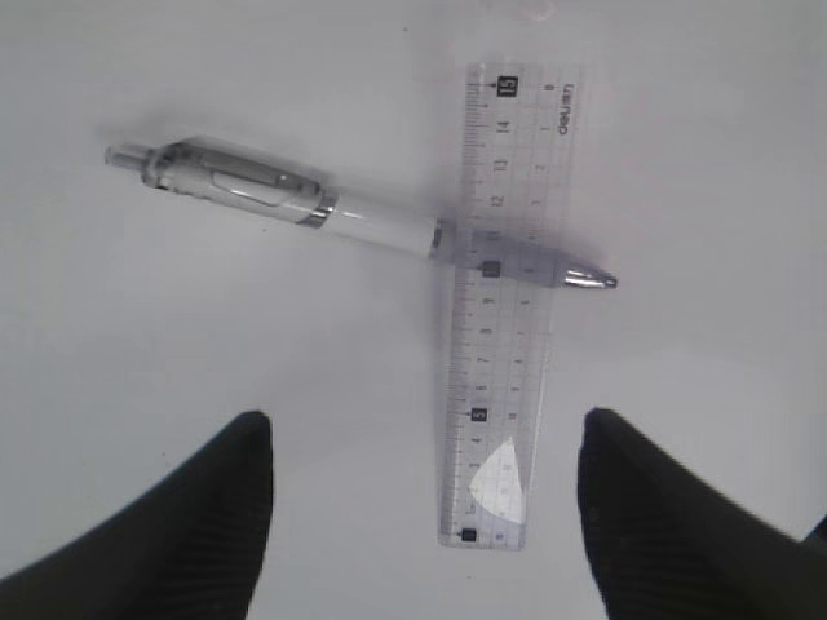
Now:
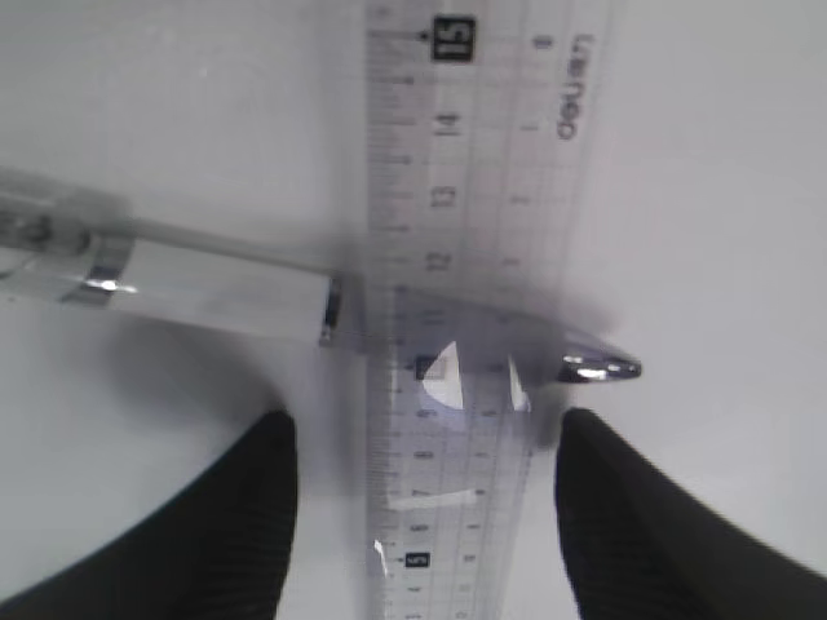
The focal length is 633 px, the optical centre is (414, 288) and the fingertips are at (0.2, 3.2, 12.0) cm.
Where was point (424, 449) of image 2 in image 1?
[486, 327]
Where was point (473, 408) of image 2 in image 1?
[515, 298]
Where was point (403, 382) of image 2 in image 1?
[475, 278]
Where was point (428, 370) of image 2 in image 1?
[489, 270]
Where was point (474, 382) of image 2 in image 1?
[516, 282]
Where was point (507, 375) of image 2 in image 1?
[534, 278]
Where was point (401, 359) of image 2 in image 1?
[474, 263]
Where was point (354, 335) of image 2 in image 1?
[449, 249]
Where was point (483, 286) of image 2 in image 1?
[520, 216]
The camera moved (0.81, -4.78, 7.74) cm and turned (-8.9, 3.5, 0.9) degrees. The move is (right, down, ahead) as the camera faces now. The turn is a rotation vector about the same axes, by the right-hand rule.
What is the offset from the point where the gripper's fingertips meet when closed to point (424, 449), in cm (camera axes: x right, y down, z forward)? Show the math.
Match in image 1: (486, 327)
Lens distortion: small
Without the rotation = (486, 327) rotated by (8.9, -3.5, -0.9) degrees = (447, 228)
Shift in y = 228 − 449 = -221 px
Pixels from centre = 228 − 288 = -60 px
Depth = (focal length × move down − pixels from centre × move ahead) ÷ shift = (633 × (-4.78) − (-60) × 7.74) ÷ (-221) = (-3025.74 − (-464.4)) ÷ (-221) = -2561.34 ÷ (-221) = 11.6 cm
Right of the camera = (x − centre x) × depth ÷ focal length = (424 − 414) × 11.6 ÷ 633 = 0.2 cm
Down from the camera = (y − centre y) × depth ÷ focal length = (449 − 288) × 11.6 ÷ 633 = 3.0 cm
From the fingertips = (right, down, depth) − fingertips = (0.2, 3.0, 11.6) − (0.2, 3.2, 12.0) = (0.0, -0.2, -0.4) cm
Between the fingers? yes
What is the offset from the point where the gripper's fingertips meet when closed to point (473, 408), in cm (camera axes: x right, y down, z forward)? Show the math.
Match in image 1: (515, 298)
Lens distortion: small
Without the rotation = (515, 298) rotated by (8.9, -3.5, -0.9) degrees = (476, 198)
Shift in y = 198 − 408 = -210 px
Pixels from centre = 198 − 288 = -90 px
Depth = (focal length × move down − pixels from centre × move ahead) ÷ shift = (633 × (-4.78) − (-90) × 7.74) ÷ (-210) = (-3025.74 − (-696.6)) ÷ (-210) = -2329.14 ÷ (-210) = 11.1 cm
Right of the camera = (x − centre x) × depth ÷ focal length = (473 − 414) × 11.1 ÷ 633 = 1.0 cm
Down from the camera = (y − centre y) × depth ÷ focal length = (408 − 288) × 11.1 ÷ 633 = 2.1 cm
From the fingertips = (right, down, depth) − fingertips = (1.0, 2.1, 11.1) − (0.2, 3.2, 12.0) = (0.8, -1.1, -0.9) cm
Between the fingers? maybe
